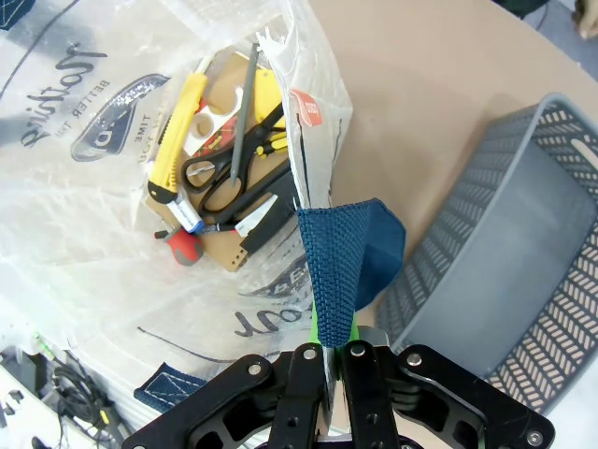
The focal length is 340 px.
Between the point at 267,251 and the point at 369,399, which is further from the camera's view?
the point at 267,251

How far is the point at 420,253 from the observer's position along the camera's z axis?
0.340m

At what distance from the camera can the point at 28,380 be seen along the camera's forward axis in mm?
656

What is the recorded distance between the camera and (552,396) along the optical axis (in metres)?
0.260

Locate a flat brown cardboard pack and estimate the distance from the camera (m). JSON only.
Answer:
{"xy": [220, 247], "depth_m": 0.362}

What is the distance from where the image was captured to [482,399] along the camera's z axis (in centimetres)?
7.5

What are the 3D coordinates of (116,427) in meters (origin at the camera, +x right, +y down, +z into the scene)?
(-0.471, 0.504, 0.672)

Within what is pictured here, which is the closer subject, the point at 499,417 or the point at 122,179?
the point at 499,417

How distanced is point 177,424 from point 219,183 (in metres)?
0.282

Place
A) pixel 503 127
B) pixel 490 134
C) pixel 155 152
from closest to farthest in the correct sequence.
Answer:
1. pixel 503 127
2. pixel 490 134
3. pixel 155 152

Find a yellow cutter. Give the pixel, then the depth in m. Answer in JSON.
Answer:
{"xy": [177, 131], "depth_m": 0.312}

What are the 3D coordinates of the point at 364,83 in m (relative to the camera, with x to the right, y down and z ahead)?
(0.069, -0.155, 0.329)

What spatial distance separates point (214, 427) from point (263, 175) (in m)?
0.275

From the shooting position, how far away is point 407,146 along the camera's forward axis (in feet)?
1.111

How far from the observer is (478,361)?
1.255 ft

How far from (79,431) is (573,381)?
43.77 inches

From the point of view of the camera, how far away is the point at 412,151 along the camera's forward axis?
339mm

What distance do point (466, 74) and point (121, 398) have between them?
0.929m

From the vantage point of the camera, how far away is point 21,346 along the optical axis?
563 mm
